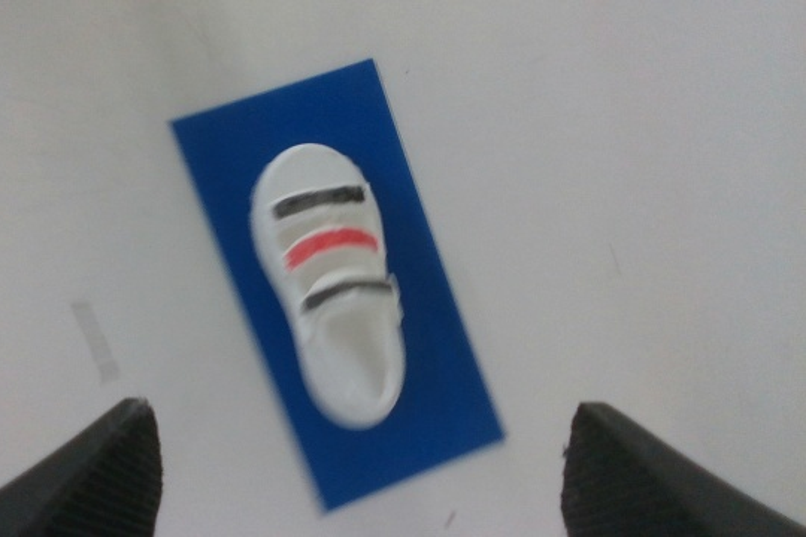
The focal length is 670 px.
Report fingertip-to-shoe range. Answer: 0.159 m
